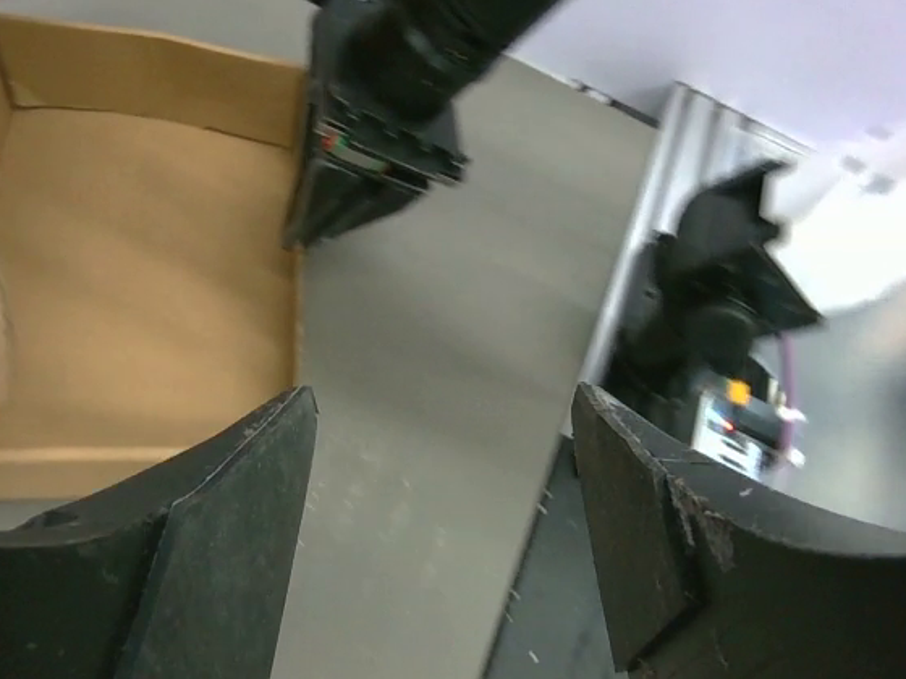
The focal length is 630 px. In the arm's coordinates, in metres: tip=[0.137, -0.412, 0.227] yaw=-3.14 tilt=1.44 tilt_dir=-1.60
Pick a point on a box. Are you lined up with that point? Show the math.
Box: pixel (125, 162)
Going straight down, the gripper lands at: (345, 572)
Gap right in the image ≈ -0.166 m
Gap up in the image ≈ 0.240 m
Image right, in the arm's axes = (cos(yaw), sin(yaw)) = (cos(-3.14), sin(-3.14)) = (-1.000, -0.002)
Image up, in the arm's axes = (-sin(yaw), cos(yaw)) = (0.002, -1.000)
Move = gap right × image right + gap up × image up = -0.166 × (-1.000, -0.002) + 0.240 × (0.002, -1.000) = (0.166, -0.240) m
Goal = tip + move = (0.137, -0.412) + (0.166, -0.240) = (0.303, -0.652) m
Length of the move = √(0.166² + (-0.240)²) = 0.292 m
Lined up (within 0.02 m)? 0.292 ≥ 0.02, so no
